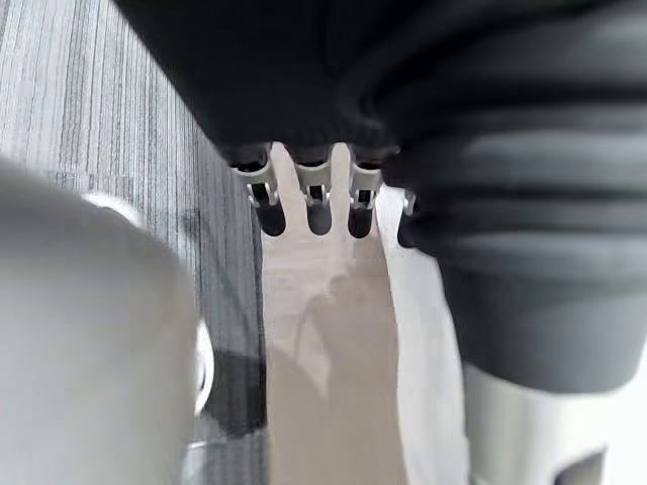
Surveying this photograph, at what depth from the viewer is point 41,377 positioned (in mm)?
145

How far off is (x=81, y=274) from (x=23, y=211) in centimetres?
4.4

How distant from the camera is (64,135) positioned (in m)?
0.588

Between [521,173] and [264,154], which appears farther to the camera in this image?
[264,154]

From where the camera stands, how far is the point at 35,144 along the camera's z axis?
22.44 inches

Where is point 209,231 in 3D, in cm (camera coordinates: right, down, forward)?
(-24.7, -4.1, 61.8)

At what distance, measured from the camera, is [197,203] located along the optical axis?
626mm

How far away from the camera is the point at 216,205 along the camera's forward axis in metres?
0.636

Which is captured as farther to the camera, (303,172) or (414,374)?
(414,374)

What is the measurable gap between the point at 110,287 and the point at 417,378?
0.215m

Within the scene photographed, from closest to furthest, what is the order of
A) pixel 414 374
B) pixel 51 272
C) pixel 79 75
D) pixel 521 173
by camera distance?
pixel 521 173 < pixel 51 272 < pixel 414 374 < pixel 79 75

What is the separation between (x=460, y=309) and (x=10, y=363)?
0.188 m

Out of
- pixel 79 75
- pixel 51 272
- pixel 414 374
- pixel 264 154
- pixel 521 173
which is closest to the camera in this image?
pixel 521 173

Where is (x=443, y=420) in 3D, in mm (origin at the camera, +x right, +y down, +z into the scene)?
(79, 120, 217)

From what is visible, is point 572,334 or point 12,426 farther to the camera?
point 12,426

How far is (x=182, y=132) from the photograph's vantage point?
0.656m

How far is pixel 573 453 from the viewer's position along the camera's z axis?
65 mm

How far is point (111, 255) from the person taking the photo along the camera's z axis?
0.615 feet

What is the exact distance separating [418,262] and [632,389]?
174 millimetres

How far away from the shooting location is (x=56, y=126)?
588mm

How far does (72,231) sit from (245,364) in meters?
0.464

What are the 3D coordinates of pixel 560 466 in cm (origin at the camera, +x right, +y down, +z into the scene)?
(5.0, 4.7, 6.7)

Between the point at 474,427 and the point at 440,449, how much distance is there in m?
0.170
